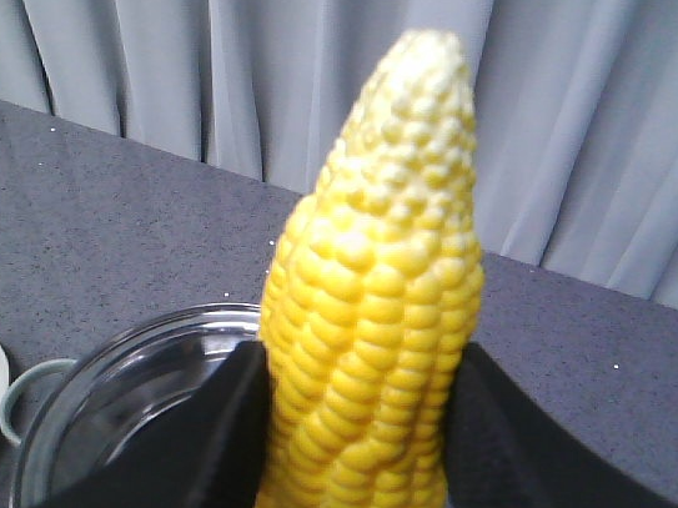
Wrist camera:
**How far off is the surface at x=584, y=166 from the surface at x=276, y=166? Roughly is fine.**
approximately 37 centimetres

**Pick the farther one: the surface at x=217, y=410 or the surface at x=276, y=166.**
the surface at x=276, y=166

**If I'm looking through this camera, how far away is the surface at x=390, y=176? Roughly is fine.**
approximately 10 centimetres

